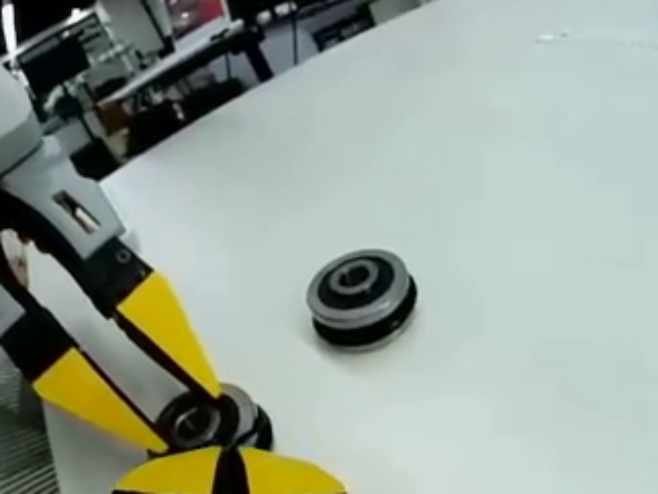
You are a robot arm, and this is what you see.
Check whether the distance from the camera to pixel [534, 348] exceeds 10 inches. no
pixel [319, 309] or pixel [391, 460] nearer to camera Pixel [391, 460], by the look of it.
Is pixel [409, 101] more distant from the camera than 9.8 inches? yes
